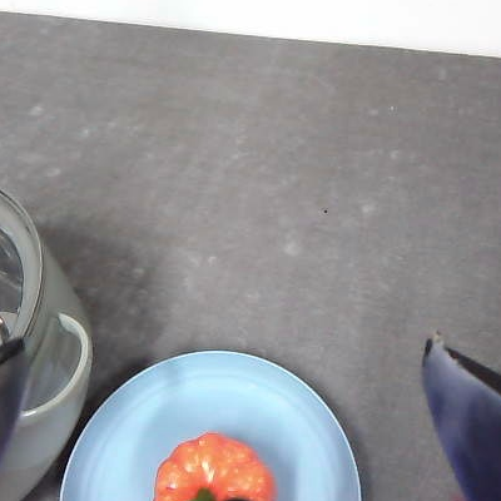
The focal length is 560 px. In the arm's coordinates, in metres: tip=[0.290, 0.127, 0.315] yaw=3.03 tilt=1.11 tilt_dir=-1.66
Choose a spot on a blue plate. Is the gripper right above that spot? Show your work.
Blue plate: pixel (118, 474)
Spot straight below the gripper: below the image
Gap right in the image ≈ -0.089 m
Gap up in the image ≈ 0.082 m
Image right, in the arm's axes = (cos(yaw), sin(yaw)) = (cos(3.03), sin(3.03)) = (-0.994, 0.111)
Image up, in the arm's axes = (-sin(yaw), cos(yaw)) = (-0.111, -0.994)
Move = gap right × image right + gap up × image up = -0.089 × (-0.994, 0.111) + 0.082 × (-0.111, -0.994) = (0.079, -0.091) m
Target = tip + move = (0.290, 0.127) + (0.079, -0.091) = (0.369, 0.036) m
Distance to move = √(0.079² + (-0.091)²) = 0.121 m
Lined up (within 0.02 m)? 0.121 ≥ 0.02, so no
